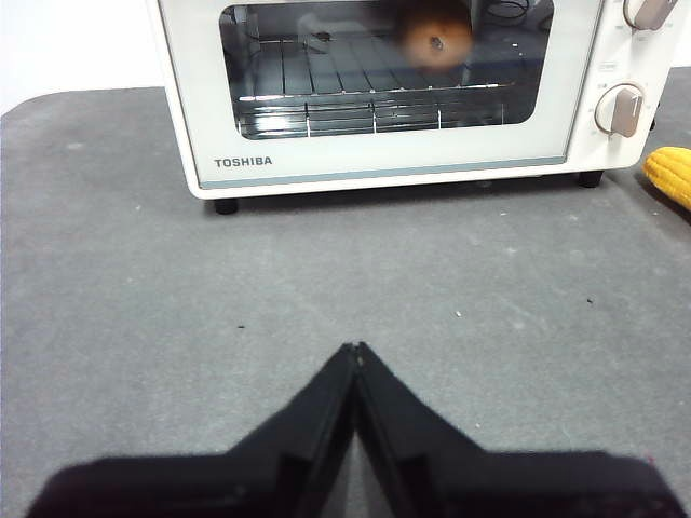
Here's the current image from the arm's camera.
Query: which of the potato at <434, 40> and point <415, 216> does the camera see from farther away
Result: point <415, 216>
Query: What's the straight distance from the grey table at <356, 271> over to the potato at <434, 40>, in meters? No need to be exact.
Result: 0.17 meters
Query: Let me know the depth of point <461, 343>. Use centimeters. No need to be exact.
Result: 28 centimeters
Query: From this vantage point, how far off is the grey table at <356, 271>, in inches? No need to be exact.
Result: 13 inches
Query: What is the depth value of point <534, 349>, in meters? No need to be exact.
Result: 0.28 meters
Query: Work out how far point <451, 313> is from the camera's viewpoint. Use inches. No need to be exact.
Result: 12 inches
